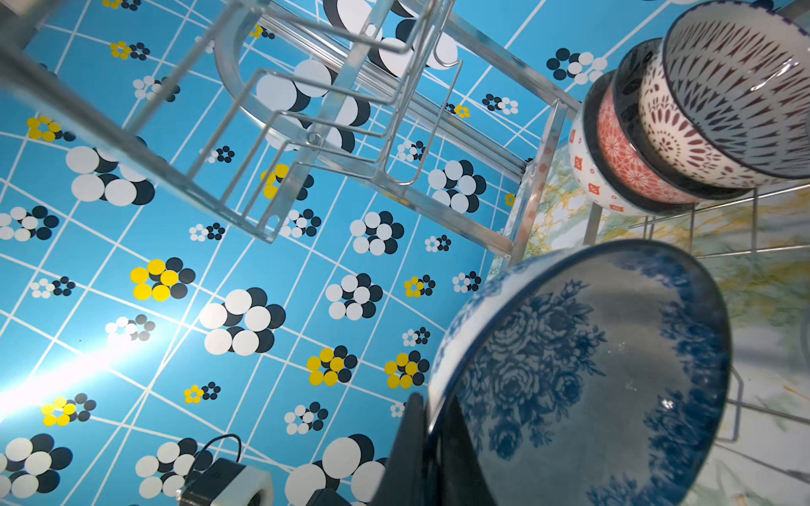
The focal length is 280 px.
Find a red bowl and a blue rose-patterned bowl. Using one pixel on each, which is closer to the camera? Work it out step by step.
Red bowl: at (631, 169), depth ≈ 19.4 cm
Blue rose-patterned bowl: at (583, 357), depth ≈ 13.2 cm
Comparison: 13.2 < 19.4
Closer: blue rose-patterned bowl
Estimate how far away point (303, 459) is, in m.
0.598
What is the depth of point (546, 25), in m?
0.399
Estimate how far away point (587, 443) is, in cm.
12.9
